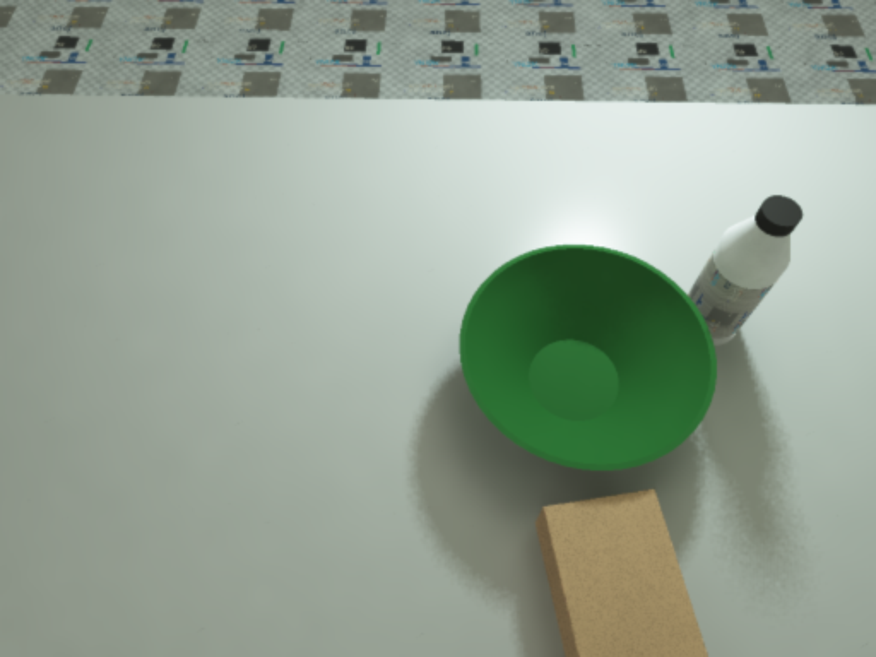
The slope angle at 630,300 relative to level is 46 degrees.
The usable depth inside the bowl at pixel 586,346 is 0.06 meters.
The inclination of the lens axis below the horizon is 60 degrees.
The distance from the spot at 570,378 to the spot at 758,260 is 0.18 meters.
